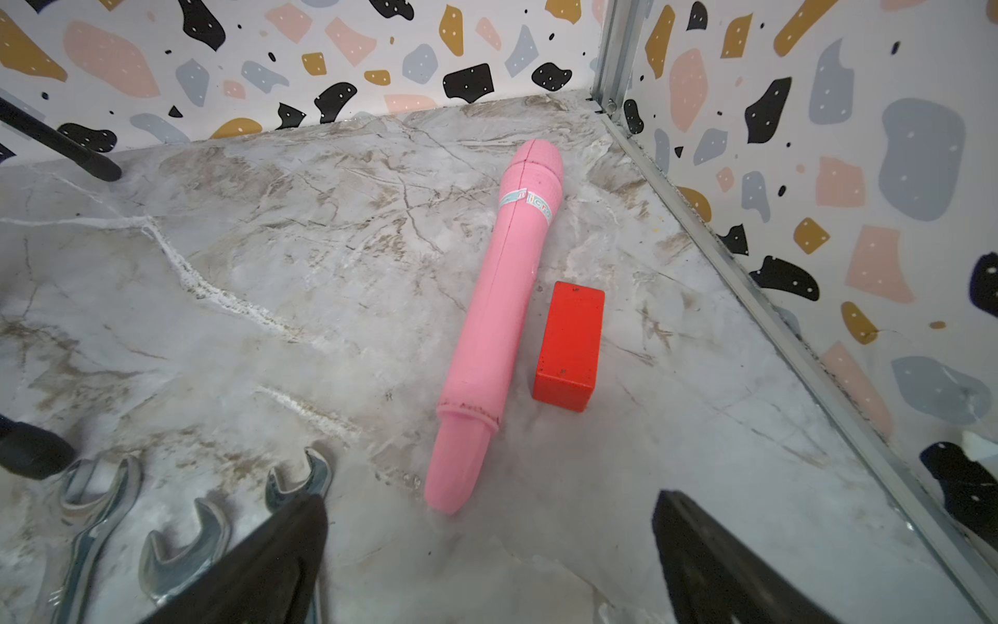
What's the actual width across the red block? Answer in meters. Digits only.
0.028
Give me the range from the camera to the pink cylinder. Answer in meters. Digits only.
0.179
What's the distance to the red block from the camera position? Answer in meters. Digits only.
0.176
